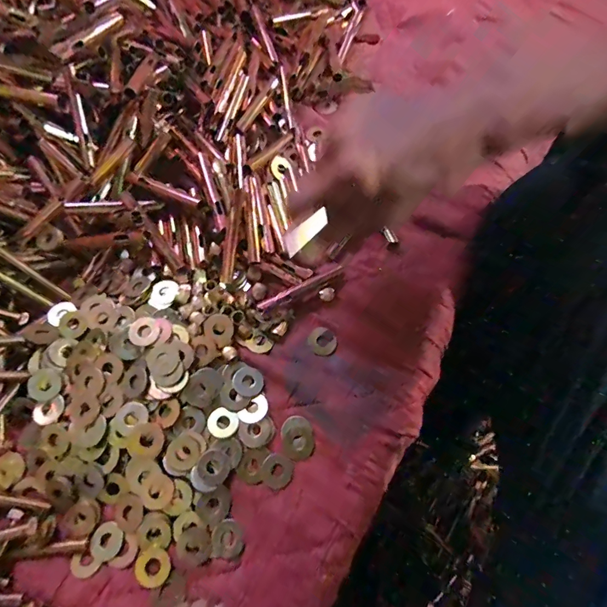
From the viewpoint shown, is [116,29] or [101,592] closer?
[101,592]

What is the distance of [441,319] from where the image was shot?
349 millimetres

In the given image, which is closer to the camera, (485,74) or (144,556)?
(144,556)

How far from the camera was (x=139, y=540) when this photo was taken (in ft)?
0.927

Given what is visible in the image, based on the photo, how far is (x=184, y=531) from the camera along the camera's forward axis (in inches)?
11.20

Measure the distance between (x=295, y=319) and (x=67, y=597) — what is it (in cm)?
25.6

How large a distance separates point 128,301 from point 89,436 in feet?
0.373

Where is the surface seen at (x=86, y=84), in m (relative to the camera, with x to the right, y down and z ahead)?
(-0.194, -0.195, 0.346)

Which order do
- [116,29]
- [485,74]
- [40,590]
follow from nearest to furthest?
1. [40,590]
2. [116,29]
3. [485,74]

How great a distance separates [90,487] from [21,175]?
0.282 m

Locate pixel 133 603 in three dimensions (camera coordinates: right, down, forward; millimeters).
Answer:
(-116, 206, 266)

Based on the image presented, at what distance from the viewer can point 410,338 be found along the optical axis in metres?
0.343

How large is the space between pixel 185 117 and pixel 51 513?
0.373 metres

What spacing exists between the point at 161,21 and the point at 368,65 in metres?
0.240

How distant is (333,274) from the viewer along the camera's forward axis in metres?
0.350

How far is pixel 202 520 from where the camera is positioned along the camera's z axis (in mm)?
287

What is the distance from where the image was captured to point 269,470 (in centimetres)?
30.0

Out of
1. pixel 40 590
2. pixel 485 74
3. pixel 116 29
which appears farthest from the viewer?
pixel 485 74

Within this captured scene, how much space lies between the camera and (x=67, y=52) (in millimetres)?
330

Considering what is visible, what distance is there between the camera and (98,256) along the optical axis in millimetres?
360

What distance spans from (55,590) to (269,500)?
157mm

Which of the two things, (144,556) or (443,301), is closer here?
(144,556)

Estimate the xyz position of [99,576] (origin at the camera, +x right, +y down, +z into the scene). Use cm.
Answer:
(-14.4, 19.3, 27.4)
